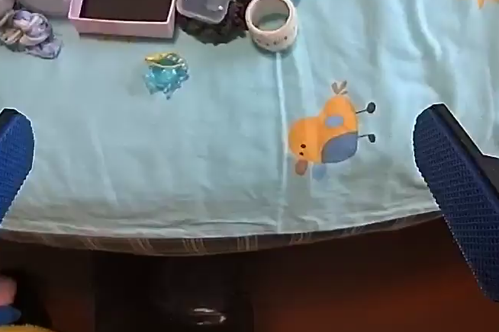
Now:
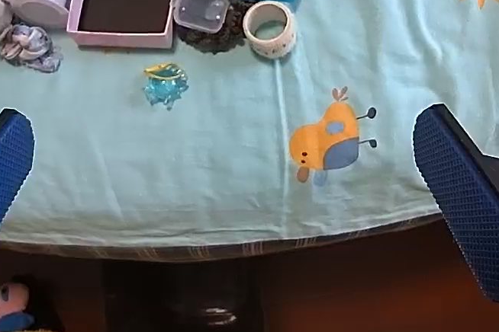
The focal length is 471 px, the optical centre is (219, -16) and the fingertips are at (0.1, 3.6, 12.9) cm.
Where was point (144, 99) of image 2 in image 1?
[144, 87]
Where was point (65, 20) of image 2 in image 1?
[67, 6]
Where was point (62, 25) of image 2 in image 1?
[64, 12]
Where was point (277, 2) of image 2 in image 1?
out of view
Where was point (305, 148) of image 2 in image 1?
[304, 141]
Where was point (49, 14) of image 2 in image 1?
[52, 1]
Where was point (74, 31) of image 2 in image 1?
[76, 18]
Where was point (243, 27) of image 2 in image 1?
[245, 19]
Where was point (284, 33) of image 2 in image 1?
[285, 25]
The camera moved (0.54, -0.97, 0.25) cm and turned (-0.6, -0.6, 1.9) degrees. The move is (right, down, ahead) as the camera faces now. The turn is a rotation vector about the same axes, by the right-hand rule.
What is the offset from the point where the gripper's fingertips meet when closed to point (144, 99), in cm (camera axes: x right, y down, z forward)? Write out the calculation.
Same point in image 1: (144, 87)
Lens distortion: small
Corrected for the turn = (144, 87) rotated by (0.6, 0.6, -1.9) degrees = (153, 84)
Disparity in y = 84 - 99 = -15 px
Pixels from centre = 84 - (-16) = 100 px
Depth = (focal length * move down - pixels from centre * move ahead) / disparity = (471 * (-0.97) - 100 * 0.25) / (-15) = (-456.87 - 25) / (-15) = -481.87 / (-15) = 32.1 cm
Right of the camera: about -5.3 cm
Down from the camera: about 8.1 cm
Offset = (right, down, depth) - fingertips = (-5.3, 8.1, 32.1) - (0.1, 3.6, 12.9) = (-5.4, 4.5, 19.2) cm
Between the fingers? no
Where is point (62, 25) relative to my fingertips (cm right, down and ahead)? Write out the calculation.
Same point in image 1: (64, 12)
Lens distortion: small
Corrected for the turn = (64, 12) rotated by (0.6, 0.6, -1.9) degrees = (70, 12)
Disparity in y = 12 - 25 = -13 px
Pixels from centre = 12 - (-16) = 28 px
Depth = (focal length * move down - pixels from centre * move ahead) / disparity = (471 * (-0.97) - 28 * 0.25) / (-13) = (-456.87 - 7) / (-13) = -463.87 / (-13) = 35.7 cm
Right of the camera: about -12.5 cm
Down from the camera: about 3.3 cm
Offset = (right, down, depth) - fingertips = (-12.5, 3.3, 35.7) - (0.1, 3.6, 12.9) = (-12.6, -0.3, 22.8) cm
Between the fingers? no
